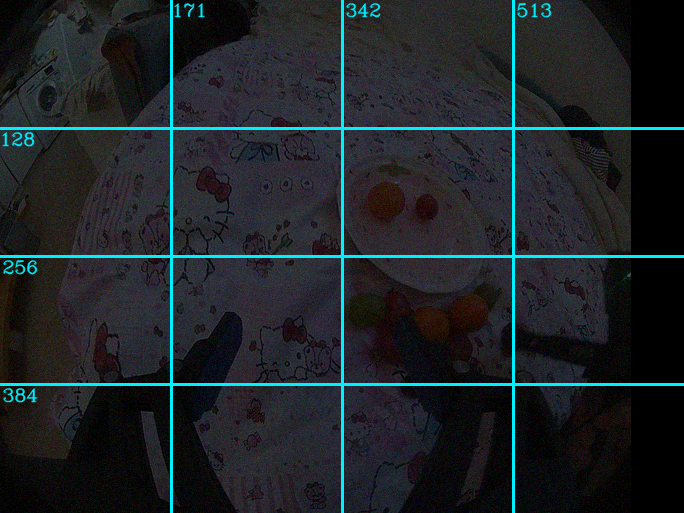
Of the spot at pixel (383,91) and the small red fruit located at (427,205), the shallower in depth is the small red fruit located at (427,205).
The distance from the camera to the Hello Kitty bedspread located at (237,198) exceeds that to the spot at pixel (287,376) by 2.5 in.
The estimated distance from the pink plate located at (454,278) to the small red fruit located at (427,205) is 3.7 in.
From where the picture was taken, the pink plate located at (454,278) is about 9.2 in away.
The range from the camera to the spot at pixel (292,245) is 9.2 in.
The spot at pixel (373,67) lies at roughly 20.2 in from the camera.
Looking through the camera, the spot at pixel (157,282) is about 7.5 in away.
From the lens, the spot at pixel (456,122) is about 16.1 in away.
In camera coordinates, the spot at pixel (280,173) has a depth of 10.3 in.
